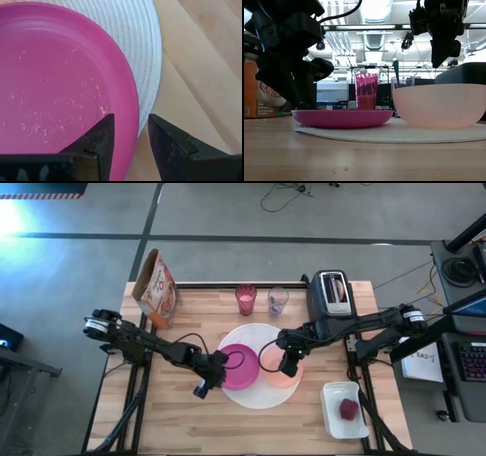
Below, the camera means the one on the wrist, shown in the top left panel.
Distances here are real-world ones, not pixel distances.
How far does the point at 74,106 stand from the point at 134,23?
10.2 centimetres

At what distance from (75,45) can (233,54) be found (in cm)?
15.4

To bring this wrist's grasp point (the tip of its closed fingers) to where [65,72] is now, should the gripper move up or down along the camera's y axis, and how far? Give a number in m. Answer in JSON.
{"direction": "up", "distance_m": 0.036}

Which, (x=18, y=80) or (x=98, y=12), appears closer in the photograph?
(x=18, y=80)

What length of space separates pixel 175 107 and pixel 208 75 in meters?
0.047

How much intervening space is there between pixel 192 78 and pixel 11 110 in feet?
0.549

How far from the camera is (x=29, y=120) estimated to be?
5.39 inches

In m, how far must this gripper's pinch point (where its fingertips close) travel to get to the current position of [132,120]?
0.017

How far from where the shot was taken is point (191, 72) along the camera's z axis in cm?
15.9

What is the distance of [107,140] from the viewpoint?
0.073m

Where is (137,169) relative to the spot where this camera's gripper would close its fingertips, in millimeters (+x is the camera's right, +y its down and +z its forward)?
(6, 43, 21)

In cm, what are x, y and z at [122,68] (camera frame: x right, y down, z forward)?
(0.1, -1.9, 13.6)

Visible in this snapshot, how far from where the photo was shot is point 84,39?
148 millimetres

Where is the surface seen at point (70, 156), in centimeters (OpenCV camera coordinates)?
(-1.1, 1.4, 3.5)

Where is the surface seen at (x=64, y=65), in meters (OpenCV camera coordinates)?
(-0.051, -0.023, 0.147)

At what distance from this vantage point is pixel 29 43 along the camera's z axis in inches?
5.90

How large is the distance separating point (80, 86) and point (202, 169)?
11.5 cm

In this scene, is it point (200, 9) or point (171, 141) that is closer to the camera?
point (171, 141)

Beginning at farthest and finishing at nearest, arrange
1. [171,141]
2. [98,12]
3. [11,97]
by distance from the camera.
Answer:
[98,12] → [11,97] → [171,141]

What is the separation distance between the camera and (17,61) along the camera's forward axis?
14.7 cm

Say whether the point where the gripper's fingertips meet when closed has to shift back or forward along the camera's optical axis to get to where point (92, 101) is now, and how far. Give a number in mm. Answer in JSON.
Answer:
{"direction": "forward", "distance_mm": 31}

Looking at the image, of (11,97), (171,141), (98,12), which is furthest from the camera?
(98,12)

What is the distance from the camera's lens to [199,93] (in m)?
0.154

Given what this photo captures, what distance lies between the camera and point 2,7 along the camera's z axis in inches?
5.58

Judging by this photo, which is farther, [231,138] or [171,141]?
[231,138]

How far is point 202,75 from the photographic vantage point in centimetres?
15.9

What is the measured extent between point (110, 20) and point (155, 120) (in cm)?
12.0
